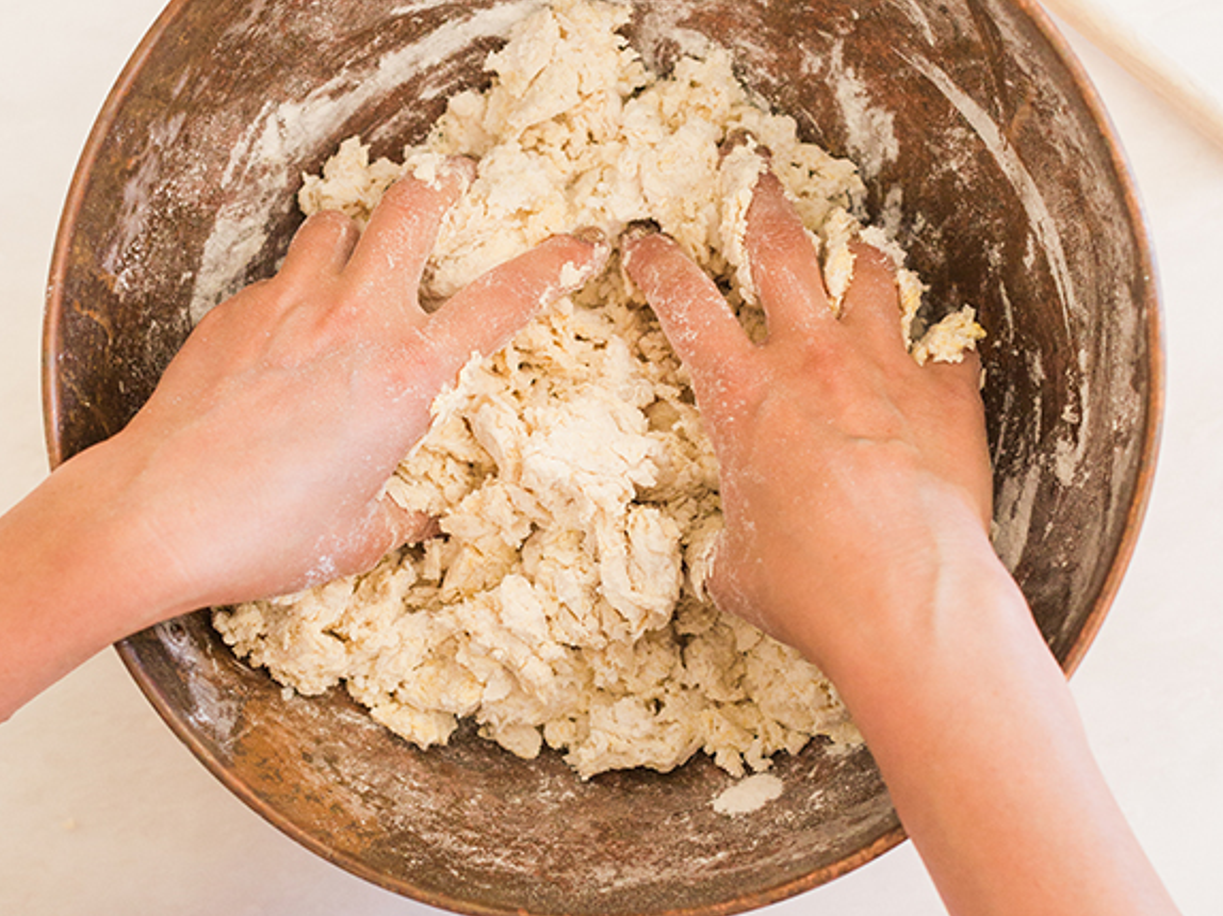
Range to the dough seen at <576, 431>? Use millimeters. Roughly is fine. Write numbers in words. five hundred fifty millimetres
How far apart are the brown ceramic bowl seen at <814, 54> and the dough seen at <576, 431> in real space, point to point? Use millimeters. Roughly is fine. Write numbers in words. one hundred fifty-two millimetres
How far off is pixel <124, 373> from pixel <874, 456>? Use millimeters. Roughly is fine. Write numbers in words. two hundred forty-five millimetres
Distance of the brown ceramic bowl seen at <814, 54> from the lens? Use millimeters. Roughly is fine. Write numbers in words. five hundred seventy-six millimetres
What is the Euclidean distance between pixel <359, 704> and pixel <382, 601>? Use millimeters. Roughly is fine. Write numbers in words. thirty-nine millimetres
